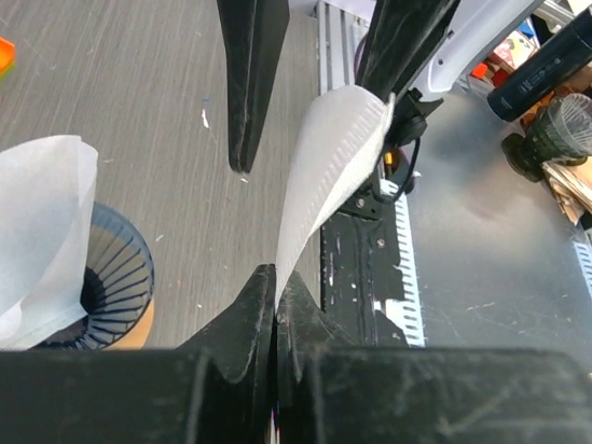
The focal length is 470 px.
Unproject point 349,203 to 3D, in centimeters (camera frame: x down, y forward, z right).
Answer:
(-2.3, 57.3, 6.5)

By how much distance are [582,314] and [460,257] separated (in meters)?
0.227

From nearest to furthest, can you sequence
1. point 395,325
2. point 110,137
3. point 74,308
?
point 74,308
point 110,137
point 395,325

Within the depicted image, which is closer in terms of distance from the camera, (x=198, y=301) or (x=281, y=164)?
(x=198, y=301)

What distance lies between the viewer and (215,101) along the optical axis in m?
0.564

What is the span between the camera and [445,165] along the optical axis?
71.1 centimetres

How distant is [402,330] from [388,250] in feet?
0.325

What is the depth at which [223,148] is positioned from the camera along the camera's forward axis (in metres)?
0.536

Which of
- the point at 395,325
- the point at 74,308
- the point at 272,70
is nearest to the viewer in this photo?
the point at 272,70

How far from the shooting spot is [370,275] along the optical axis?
542 mm

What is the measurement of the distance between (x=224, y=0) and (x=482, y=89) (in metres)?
0.849

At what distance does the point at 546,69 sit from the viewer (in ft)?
2.509

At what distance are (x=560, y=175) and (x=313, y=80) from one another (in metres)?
0.442

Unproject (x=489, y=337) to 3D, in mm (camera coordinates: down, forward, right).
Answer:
(143, 580, 238)

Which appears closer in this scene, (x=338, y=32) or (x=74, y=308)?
(x=74, y=308)

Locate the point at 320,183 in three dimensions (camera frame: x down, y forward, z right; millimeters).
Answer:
(-10, 123, 6)

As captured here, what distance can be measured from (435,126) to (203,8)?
393 millimetres

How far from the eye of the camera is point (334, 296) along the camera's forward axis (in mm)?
507

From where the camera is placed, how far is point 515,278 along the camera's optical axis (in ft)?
2.164

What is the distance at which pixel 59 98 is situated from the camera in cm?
46.8

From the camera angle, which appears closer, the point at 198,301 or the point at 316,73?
the point at 198,301

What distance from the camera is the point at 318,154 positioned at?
0.416ft

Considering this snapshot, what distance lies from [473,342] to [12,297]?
1.646ft
